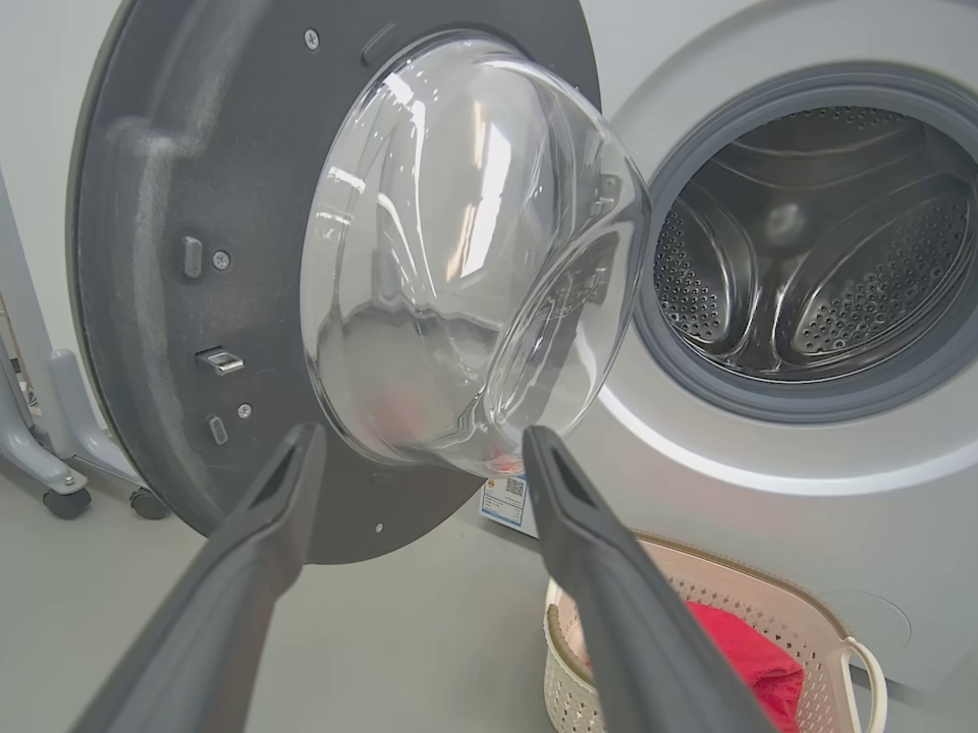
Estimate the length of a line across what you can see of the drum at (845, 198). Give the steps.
Actual span ≈ 31.6 cm
Edges: (821, 423), (860, 62)
Span in pixels = √((860 - 821)² + (423 - 62)²) = 363 px
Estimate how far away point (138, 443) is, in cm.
20.2
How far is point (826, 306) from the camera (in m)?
0.719
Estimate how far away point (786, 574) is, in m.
0.546
